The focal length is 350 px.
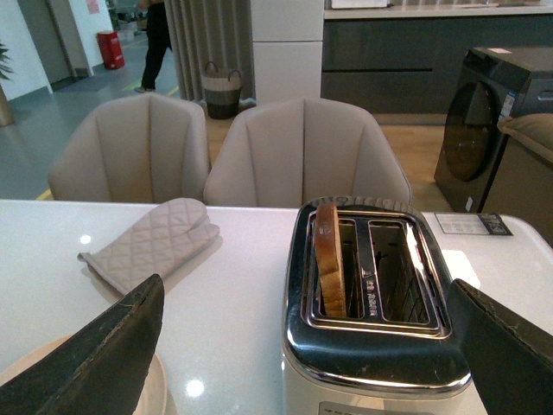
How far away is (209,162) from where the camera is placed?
885 mm

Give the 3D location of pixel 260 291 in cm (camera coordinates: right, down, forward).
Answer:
(-2.6, 13.2, 56.4)

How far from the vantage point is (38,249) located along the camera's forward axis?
0.66 metres

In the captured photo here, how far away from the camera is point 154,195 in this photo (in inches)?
40.46

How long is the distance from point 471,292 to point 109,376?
9.0 cm

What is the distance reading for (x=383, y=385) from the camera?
0.796 feet

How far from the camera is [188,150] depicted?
2.967ft

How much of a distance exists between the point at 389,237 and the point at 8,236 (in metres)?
0.74

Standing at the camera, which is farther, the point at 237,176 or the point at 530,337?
the point at 237,176

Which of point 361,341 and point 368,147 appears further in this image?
point 368,147

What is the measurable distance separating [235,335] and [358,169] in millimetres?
551

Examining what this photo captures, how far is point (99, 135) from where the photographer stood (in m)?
0.97

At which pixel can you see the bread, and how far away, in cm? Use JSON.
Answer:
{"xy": [328, 258], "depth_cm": 30.1}

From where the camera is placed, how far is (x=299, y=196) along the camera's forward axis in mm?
922

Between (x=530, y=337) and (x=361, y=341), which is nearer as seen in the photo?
(x=530, y=337)

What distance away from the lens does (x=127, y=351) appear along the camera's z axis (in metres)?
0.08

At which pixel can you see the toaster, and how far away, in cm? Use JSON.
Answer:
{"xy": [373, 347], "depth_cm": 25.9}

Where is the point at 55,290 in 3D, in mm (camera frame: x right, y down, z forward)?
(-370, 132, 571)

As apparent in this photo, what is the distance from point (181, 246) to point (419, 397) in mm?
465
